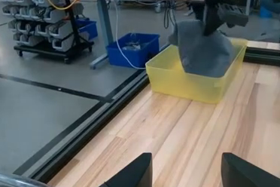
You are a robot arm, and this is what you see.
The along-axis distance from the fingertips to the bin seen at <182, 80> works out to 435 mm.
